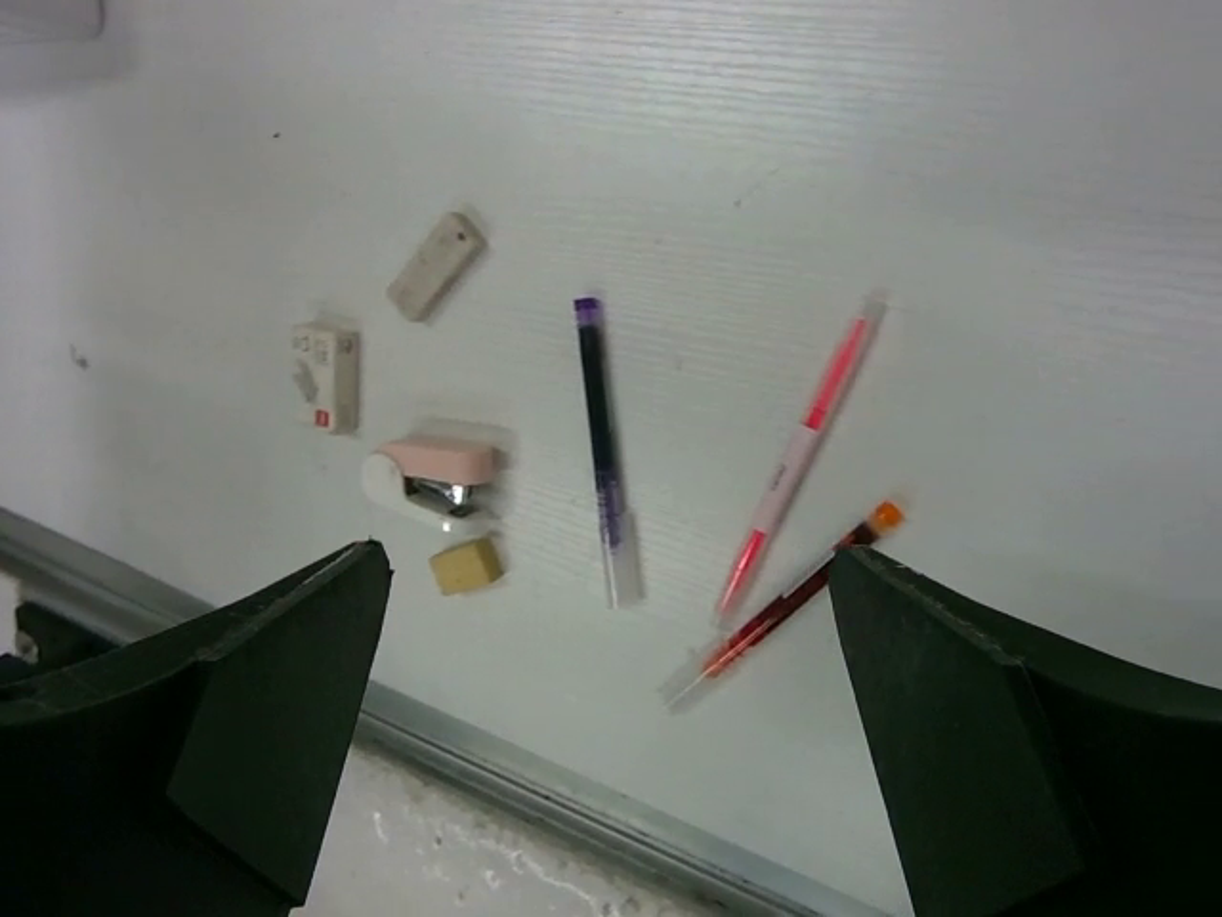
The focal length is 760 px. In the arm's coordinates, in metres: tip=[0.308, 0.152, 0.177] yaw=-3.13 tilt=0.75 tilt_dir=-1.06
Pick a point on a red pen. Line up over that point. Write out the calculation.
Red pen: pixel (837, 377)
Spot straight below the gripper: (789, 423)
Error right in the picture ≈ 0.019 m
Error up in the picture ≈ 0.020 m
Picture right, in the arm's axes = (cos(yaw), sin(yaw)) = (cos(-3.13), sin(-3.13)) = (-1.000, -0.012)
Picture up, in the arm's axes = (-sin(yaw), cos(yaw)) = (0.012, -1.000)
Move = error right × picture right + error up × picture up = 0.019 × (-1.000, -0.012) + 0.020 × (0.012, -1.000) = (-0.019, -0.020) m
Target = tip + move = (0.308, 0.152) + (-0.019, -0.020) = (0.289, 0.132) m
Length of the move = √((-0.019)² + (-0.020)²) = 0.028 m
Lined up already (within 0.02 m)? 0.028 ≥ 0.02, so no
